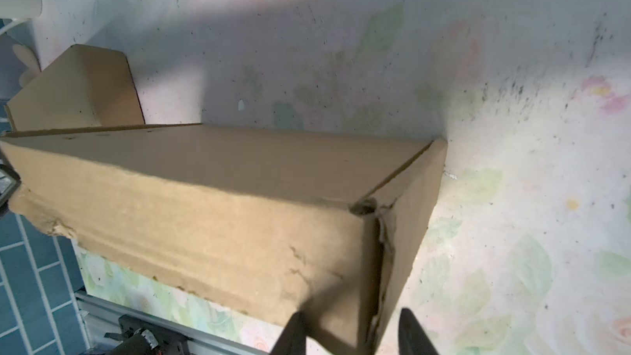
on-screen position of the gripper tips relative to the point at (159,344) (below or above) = above
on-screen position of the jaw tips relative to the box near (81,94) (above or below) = below
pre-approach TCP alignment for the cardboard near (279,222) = 21 mm left, then 36 mm up
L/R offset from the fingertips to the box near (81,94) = 333 mm left
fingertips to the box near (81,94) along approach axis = 280 mm
